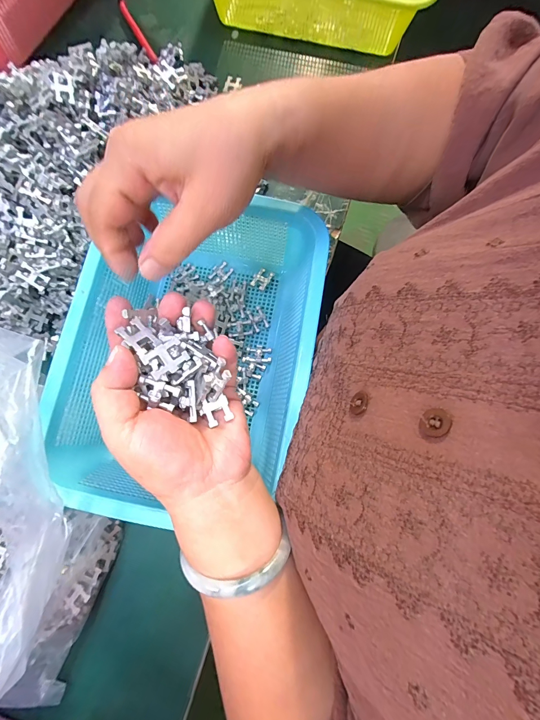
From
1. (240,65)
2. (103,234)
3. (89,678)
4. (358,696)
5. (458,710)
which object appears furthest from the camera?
(240,65)

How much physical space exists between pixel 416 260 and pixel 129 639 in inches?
14.53

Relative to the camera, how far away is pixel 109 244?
18.5 centimetres

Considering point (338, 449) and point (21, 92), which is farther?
point (21, 92)

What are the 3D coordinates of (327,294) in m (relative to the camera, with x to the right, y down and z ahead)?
(0.139, -0.158, 0.789)

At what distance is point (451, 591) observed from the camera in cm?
11.3

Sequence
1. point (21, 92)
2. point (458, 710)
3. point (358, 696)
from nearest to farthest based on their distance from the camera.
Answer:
point (458, 710), point (358, 696), point (21, 92)

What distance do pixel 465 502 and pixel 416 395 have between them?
4.8 cm

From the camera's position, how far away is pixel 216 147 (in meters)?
0.160

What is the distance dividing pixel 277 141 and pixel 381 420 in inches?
6.15

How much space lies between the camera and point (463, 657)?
0.348ft

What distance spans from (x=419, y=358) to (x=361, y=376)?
0.099ft

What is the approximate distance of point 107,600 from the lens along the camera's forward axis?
0.284 metres

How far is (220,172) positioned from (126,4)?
1.411 feet

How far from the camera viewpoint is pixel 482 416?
0.134 m

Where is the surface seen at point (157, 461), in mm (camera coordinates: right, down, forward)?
(-58, 52, 168)

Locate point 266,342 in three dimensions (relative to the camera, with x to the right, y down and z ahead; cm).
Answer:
(-0.4, -1.8, 32.7)

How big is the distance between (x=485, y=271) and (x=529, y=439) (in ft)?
0.259

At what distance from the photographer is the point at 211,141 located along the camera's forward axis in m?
0.160

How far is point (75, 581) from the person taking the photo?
273 mm

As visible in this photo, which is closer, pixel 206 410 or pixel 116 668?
pixel 206 410

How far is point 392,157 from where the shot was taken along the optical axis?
0.774 feet
